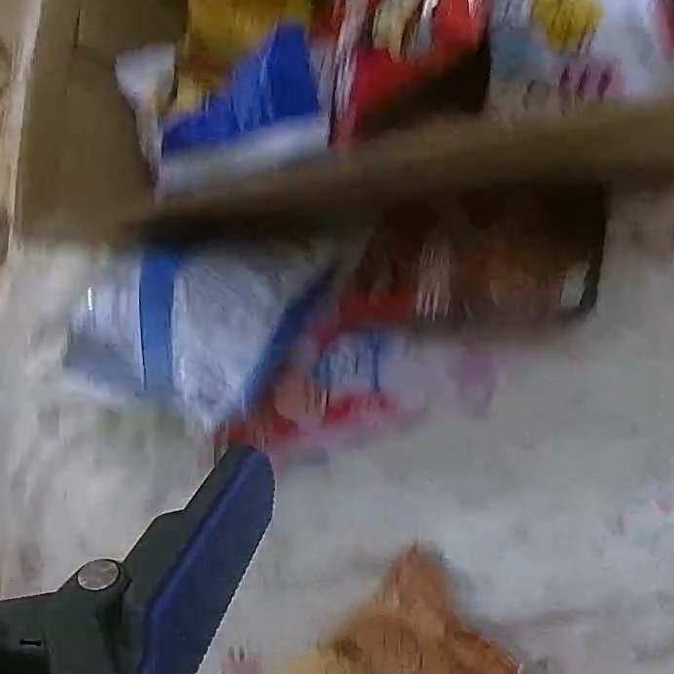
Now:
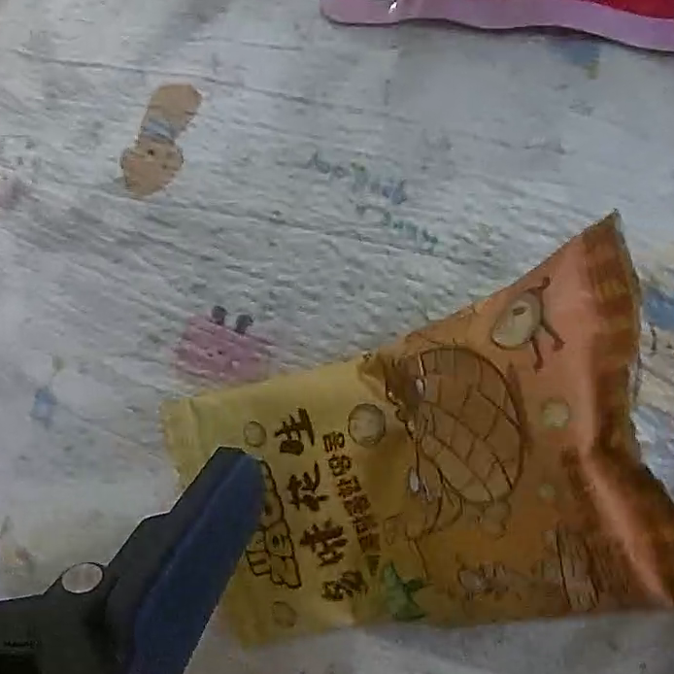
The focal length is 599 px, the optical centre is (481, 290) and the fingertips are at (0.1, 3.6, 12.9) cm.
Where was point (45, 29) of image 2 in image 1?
[80, 529]
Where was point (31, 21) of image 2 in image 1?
[70, 526]
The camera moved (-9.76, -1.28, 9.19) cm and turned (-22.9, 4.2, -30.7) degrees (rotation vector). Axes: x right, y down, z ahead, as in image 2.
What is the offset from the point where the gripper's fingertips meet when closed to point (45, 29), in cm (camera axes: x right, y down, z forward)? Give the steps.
Same point in image 1: (80, 529)
Lens distortion: too large to triangulate
Depth ≈ 14.0 cm
Right of the camera ≈ -14.0 cm
Down from the camera ≈ -8.3 cm
From the fingertips = (right, down, depth) - fingertips = (-14.0, -8.3, 14.0) - (0.1, 3.6, 12.9) = (-14.1, -11.9, 1.1) cm
If I closed now, would that point be between the fingertips? no
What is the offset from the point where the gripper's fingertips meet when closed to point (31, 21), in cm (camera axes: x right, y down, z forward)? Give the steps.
Same point in image 1: (70, 526)
Lens distortion: too large to triangulate
Depth ≈ 14.2 cm
Right of the camera ≈ -15.0 cm
Down from the camera ≈ -8.9 cm
From the fingertips = (right, down, depth) - fingertips = (-15.0, -8.9, 14.2) - (0.1, 3.6, 12.9) = (-15.1, -12.5, 1.3) cm
If I closed now, would that point be between the fingertips? no
